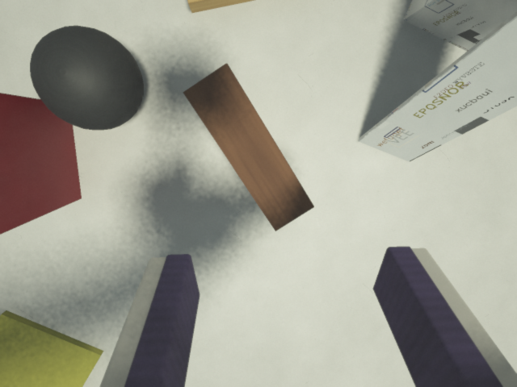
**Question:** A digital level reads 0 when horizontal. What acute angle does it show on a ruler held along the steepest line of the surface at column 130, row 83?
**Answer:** 67 degrees

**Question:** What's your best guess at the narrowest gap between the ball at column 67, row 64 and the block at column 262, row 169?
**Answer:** 3.9 centimeters

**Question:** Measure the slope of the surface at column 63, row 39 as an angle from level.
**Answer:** 36 degrees

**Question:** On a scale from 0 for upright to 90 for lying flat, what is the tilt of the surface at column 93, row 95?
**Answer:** 55 degrees

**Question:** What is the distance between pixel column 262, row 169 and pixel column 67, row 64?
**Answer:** 12.8 centimeters

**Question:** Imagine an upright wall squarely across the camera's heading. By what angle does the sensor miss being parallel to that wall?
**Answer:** 76 degrees

